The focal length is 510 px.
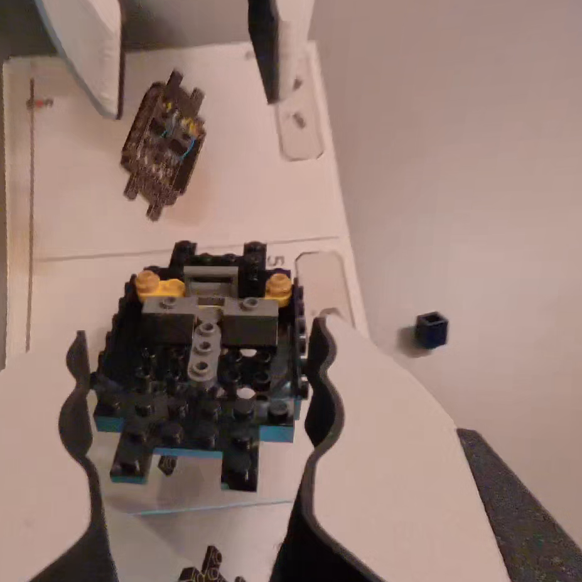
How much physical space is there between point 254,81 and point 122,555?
7.56 inches

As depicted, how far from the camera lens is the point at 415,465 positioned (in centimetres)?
8.4

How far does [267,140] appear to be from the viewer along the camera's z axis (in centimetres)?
21.7

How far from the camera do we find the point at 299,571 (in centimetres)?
7.4

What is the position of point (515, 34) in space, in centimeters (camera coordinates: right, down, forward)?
(9.2, -10.6, 25.7)

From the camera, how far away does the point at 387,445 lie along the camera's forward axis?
0.088 meters

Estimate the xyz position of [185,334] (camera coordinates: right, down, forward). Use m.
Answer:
(-0.032, 0.014, 0.146)

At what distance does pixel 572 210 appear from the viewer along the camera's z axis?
227 millimetres

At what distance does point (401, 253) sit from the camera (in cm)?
20.8

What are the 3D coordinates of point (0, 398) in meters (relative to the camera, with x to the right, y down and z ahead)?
(-0.056, 0.021, 0.087)

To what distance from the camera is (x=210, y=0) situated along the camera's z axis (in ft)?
0.785

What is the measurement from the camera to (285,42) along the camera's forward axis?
6.15 inches

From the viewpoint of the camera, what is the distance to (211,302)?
0.520 ft

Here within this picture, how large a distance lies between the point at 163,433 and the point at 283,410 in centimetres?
3.1
